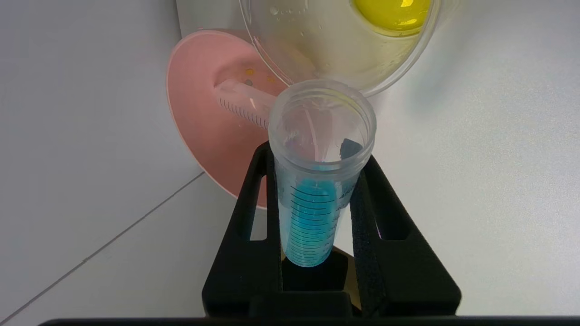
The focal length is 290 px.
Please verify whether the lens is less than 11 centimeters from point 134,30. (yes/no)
No
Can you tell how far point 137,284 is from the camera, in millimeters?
410
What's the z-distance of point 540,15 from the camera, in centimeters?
15.5
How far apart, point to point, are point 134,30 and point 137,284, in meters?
0.335
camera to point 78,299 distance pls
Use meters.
0.333
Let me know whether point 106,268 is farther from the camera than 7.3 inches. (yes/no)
Yes
